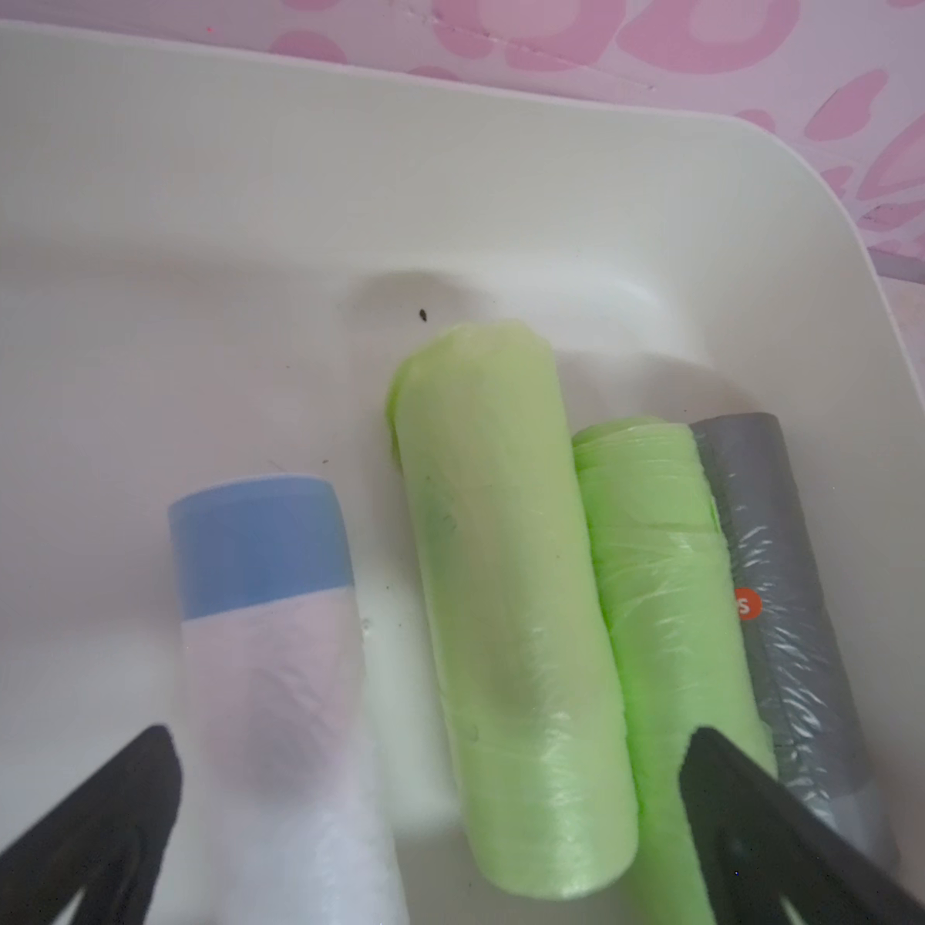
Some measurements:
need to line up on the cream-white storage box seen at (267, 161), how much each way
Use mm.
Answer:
44 millimeters left; 92 millimeters up
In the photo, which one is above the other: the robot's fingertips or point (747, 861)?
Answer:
the robot's fingertips
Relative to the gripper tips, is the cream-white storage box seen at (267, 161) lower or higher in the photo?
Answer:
higher
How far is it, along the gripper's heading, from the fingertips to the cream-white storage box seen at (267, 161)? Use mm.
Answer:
100 millimeters
